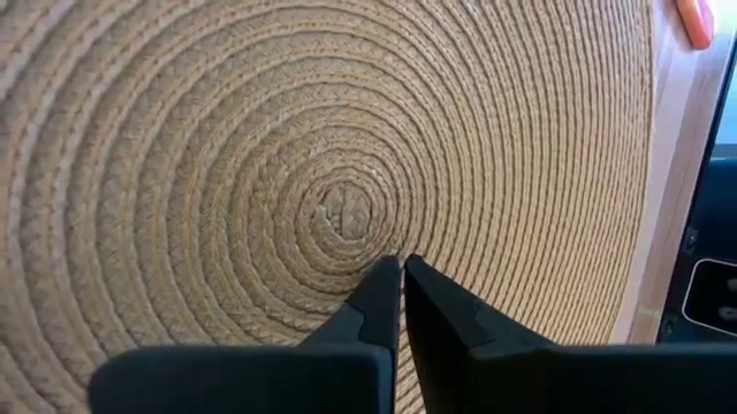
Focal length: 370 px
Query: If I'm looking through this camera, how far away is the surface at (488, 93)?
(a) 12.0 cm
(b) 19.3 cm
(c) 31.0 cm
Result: a
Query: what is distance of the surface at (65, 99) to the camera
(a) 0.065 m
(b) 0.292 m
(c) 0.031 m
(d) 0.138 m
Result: a
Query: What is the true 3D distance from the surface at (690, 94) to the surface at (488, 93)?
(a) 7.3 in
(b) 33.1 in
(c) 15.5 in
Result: a
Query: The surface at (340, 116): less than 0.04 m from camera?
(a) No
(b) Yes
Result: a
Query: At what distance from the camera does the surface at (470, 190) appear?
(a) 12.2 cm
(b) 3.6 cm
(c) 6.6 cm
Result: a
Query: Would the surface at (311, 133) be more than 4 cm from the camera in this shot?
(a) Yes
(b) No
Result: a
